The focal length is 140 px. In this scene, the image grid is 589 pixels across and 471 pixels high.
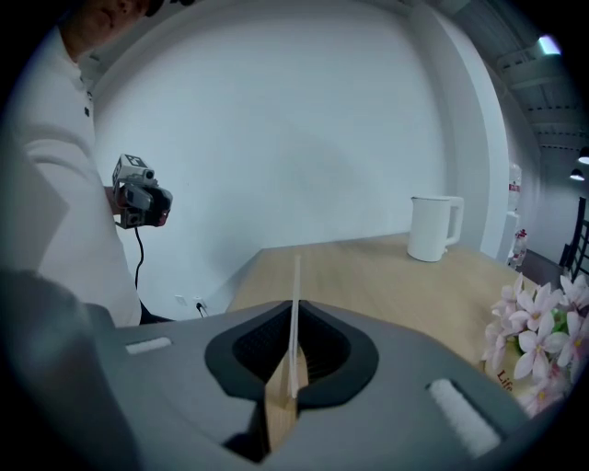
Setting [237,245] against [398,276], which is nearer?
[398,276]

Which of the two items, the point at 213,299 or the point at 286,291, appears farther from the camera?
the point at 213,299

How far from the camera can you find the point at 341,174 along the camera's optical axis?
1.901ft

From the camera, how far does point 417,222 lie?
38.6 cm

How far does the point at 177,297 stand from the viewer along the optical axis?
822 mm

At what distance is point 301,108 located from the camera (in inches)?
19.33

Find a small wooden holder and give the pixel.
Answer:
[278, 409]

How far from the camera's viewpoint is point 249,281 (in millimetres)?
436

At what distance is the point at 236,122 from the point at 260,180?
0.307m

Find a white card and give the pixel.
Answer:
[296, 286]

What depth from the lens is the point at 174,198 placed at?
0.610 metres

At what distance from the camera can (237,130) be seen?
20.52 inches

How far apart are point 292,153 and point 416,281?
25.75 inches

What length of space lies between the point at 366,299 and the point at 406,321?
0.346ft

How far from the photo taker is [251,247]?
0.687 m

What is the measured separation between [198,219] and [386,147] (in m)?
1.014

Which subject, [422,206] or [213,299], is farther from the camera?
[213,299]

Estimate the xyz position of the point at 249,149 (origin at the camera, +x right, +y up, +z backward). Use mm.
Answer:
(-206, 377, -550)

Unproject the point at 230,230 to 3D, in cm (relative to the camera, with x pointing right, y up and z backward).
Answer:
(-32.8, 1.6, -66.1)
